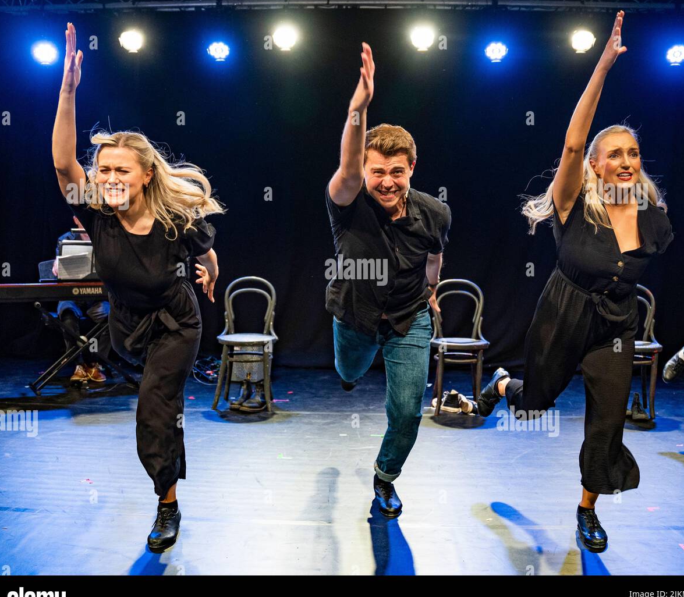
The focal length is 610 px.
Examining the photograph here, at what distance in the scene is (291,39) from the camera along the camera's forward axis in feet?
20.1

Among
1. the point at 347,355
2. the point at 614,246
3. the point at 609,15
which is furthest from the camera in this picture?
the point at 609,15

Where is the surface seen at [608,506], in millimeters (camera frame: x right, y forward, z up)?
(1271, 2873, -994)

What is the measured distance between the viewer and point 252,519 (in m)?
2.74

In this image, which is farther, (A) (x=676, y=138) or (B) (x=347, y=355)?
(A) (x=676, y=138)

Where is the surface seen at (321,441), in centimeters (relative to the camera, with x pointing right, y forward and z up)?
(-13, 400, -94)

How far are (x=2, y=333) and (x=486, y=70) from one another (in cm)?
604

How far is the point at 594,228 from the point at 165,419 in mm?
1832

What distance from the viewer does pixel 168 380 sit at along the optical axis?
2408 mm

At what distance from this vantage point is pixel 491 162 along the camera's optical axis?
248 inches

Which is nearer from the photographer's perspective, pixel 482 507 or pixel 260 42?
pixel 482 507

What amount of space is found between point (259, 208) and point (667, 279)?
4387 millimetres

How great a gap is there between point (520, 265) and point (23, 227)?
550 cm

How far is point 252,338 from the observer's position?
4.67 metres

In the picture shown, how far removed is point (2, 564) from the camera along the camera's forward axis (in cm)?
233

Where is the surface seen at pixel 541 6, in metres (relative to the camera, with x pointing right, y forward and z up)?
(1.96, 5.92, 2.87)

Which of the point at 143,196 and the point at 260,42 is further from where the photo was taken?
the point at 260,42

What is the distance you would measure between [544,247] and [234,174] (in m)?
3.38

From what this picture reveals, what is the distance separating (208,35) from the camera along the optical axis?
6334mm

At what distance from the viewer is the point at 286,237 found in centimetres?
648

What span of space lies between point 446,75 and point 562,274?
4.38 meters

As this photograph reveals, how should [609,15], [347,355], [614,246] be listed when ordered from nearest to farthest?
[614,246]
[347,355]
[609,15]

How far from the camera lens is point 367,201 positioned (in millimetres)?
2496
